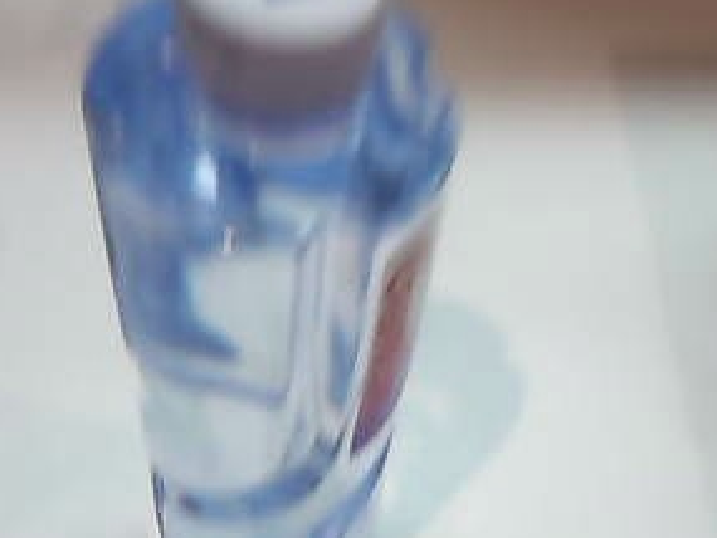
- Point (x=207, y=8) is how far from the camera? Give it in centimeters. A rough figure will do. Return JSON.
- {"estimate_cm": 16}
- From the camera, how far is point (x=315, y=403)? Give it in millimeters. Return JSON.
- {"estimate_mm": 228}
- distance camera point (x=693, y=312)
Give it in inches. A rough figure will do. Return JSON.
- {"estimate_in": 17}
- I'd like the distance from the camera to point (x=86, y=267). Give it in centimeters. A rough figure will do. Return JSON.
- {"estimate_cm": 42}
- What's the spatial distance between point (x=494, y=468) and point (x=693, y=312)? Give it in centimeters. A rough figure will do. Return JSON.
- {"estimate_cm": 10}
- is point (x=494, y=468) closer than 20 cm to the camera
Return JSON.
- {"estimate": false}
